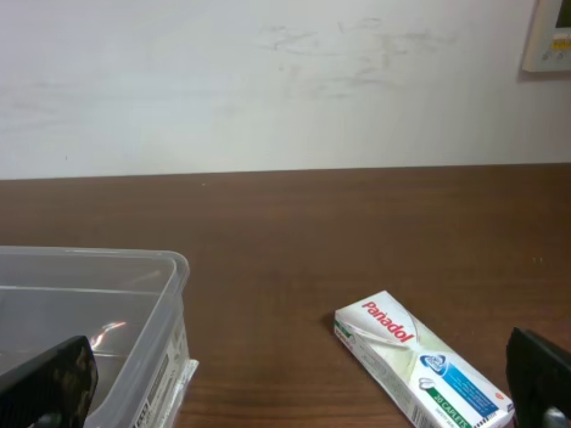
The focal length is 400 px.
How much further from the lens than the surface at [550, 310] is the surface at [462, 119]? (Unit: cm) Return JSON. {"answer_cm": 24.5}
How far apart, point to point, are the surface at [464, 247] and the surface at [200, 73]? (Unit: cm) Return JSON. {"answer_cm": 41.3}
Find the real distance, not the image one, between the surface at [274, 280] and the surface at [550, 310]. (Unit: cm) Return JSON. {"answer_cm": 24.7}
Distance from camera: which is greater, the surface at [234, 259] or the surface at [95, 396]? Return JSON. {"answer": "surface at [234, 259]"}
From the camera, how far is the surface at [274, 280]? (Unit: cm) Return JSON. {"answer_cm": 39.2}
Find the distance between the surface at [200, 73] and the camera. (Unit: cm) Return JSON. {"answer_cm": 55.6}
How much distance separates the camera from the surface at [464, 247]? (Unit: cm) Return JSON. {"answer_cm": 42.8}
